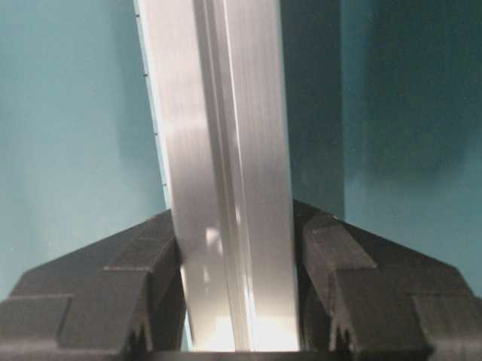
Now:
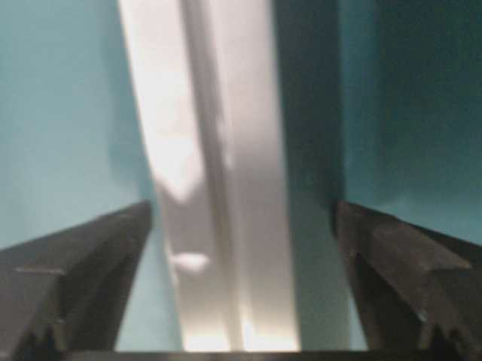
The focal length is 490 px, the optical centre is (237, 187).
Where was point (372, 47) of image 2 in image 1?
[364, 49]
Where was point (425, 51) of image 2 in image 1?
[415, 54]
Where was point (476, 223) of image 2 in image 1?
[465, 222]
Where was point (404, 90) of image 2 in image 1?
[395, 92]
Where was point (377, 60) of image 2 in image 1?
[369, 62]
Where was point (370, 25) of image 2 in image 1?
[362, 28]
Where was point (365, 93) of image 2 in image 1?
[357, 94]
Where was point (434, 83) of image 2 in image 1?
[424, 84]
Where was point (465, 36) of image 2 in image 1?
[455, 39]
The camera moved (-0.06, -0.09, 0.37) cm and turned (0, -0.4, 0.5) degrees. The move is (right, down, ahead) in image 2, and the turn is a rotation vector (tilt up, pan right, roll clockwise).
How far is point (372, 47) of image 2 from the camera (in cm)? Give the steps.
Match in image 1: (364, 49)
Lens distortion: small
With the camera's turn undone = (364, 49) rotated by (0, 0.4, -0.5) degrees = (366, 48)
Parallax in x = 366 − 372 = -6 px, too small to triangulate
Depth ≈ 14.8 cm
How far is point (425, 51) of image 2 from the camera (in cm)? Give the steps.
Match in image 1: (415, 54)
Lens distortion: small
With the camera's turn undone = (415, 54) rotated by (0, 0.4, -0.5) degrees = (418, 52)
Parallax in x = 418 − 425 = -7 px, too small to triangulate
Depth ≈ 14.8 cm
